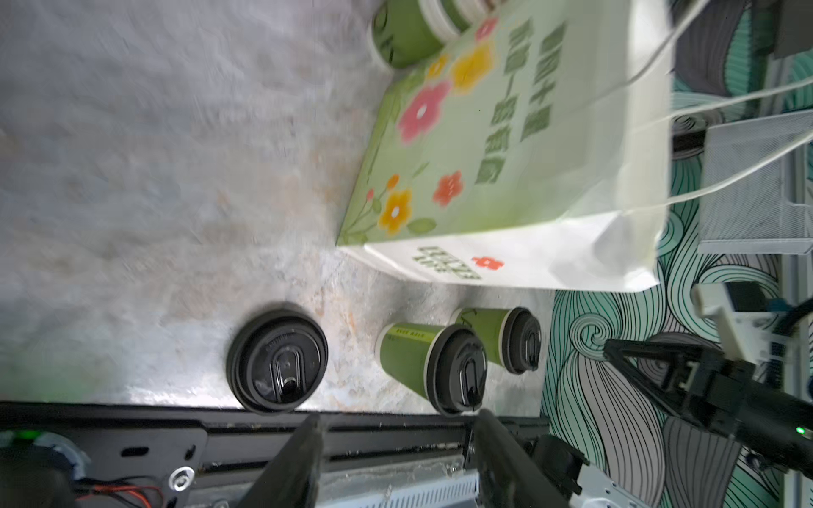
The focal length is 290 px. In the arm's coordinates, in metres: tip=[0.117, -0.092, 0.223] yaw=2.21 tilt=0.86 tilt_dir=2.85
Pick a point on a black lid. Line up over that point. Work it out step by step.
Black lid: pixel (277, 353)
Where the gripper would land: (236, 320)
Offset right in the picture ≈ 0.027 m
Offset up in the picture ≈ -0.027 m
Picture right, in the arm's axes = (cos(yaw), sin(yaw)) = (cos(2.21), sin(2.21)) = (-0.597, 0.803)
Picture up, in the arm's axes = (-sin(yaw), cos(yaw)) = (-0.803, -0.597)
Move = offset right * picture right + offset up * picture up = 0.027 * (-0.597, 0.803) + (-0.027) * (-0.803, -0.597) = (0.006, 0.038) m
Goal = tip + move = (0.117, -0.092) + (0.006, 0.038) = (0.123, -0.054) m
Distance to move = sqrt(0.006^2 + 0.038^2) = 0.038 m
Already lined up (within 0.02 m)? 0.038 >= 0.02, so no
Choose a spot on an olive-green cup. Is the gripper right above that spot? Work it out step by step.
Olive-green cup: pixel (506, 329)
Where the gripper would land: (236, 320)
Offset right in the picture ≈ 0.302 m
Offset up in the picture ≈ -0.039 m
Picture right, in the arm's axes = (cos(yaw), sin(yaw)) = (cos(2.21), sin(2.21)) = (-0.597, 0.803)
Picture up, in the arm's axes = (-sin(yaw), cos(yaw)) = (-0.803, -0.597)
Move = offset right * picture right + offset up * picture up = 0.302 * (-0.597, 0.803) + (-0.039) * (-0.803, -0.597) = (-0.149, 0.266) m
Goal = tip + move = (0.117, -0.092) + (-0.149, 0.266) = (-0.032, 0.174) m
Distance to move = sqrt((-0.149)^2 + 0.266^2) = 0.305 m
Lined up (within 0.02 m)? 0.305 >= 0.02, so no
